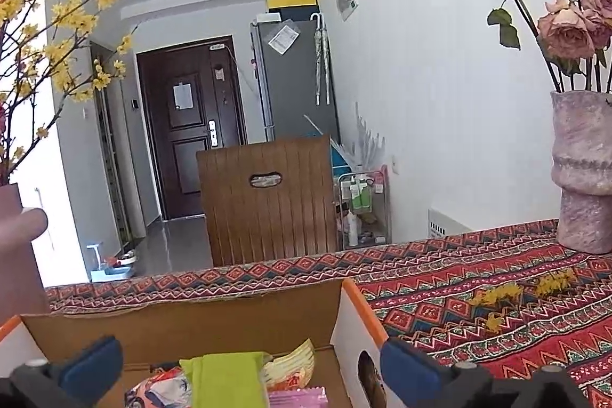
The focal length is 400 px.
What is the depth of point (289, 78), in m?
2.81
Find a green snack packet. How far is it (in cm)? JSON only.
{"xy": [227, 399], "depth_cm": 17.3}
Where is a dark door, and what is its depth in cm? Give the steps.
Location: (193, 139)
Endpoints: (150, 135), (243, 121)
Apparent size = √((243 − 150)² + (135 − 121)²) = 94 px
Real size ≈ 113.4 cm
Depth = focal length × real size / apparent size = 400 × 113.4 / 94 = 482.6 cm
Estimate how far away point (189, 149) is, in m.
4.68
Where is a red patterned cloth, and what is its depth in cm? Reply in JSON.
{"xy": [545, 341], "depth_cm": 28.1}
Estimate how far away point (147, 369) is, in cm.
35.8
